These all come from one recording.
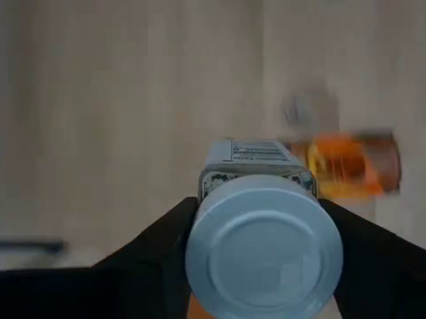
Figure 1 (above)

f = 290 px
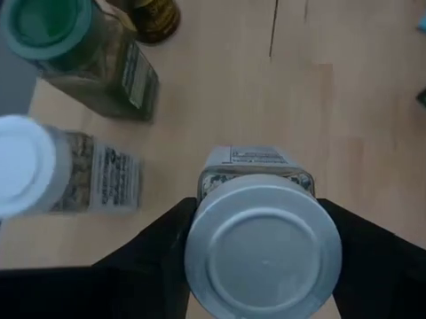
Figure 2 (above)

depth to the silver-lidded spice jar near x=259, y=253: 8 centimeters
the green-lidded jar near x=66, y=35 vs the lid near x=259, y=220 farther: the green-lidded jar
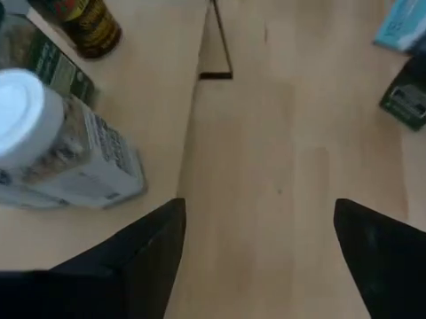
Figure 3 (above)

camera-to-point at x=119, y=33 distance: 27 centimeters
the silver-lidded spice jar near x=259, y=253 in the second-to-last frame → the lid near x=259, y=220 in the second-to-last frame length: 1 centimeter
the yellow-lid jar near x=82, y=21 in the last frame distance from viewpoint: 24 centimeters
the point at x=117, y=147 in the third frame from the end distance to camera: 33 centimeters
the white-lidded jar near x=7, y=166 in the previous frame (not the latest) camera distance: 12 centimeters
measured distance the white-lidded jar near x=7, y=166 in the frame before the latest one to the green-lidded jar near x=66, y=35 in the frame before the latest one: 6 centimeters
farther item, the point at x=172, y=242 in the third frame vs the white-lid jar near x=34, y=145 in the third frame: the white-lid jar near x=34, y=145 in the third frame
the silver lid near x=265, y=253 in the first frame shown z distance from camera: 8 centimeters
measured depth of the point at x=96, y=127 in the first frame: 33 centimeters
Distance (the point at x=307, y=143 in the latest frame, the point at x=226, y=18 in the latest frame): 24 centimeters
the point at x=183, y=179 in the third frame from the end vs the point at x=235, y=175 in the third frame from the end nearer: the point at x=235, y=175 in the third frame from the end
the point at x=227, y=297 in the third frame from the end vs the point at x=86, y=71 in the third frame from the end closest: the point at x=227, y=297 in the third frame from the end
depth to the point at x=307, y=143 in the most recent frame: 35 centimeters
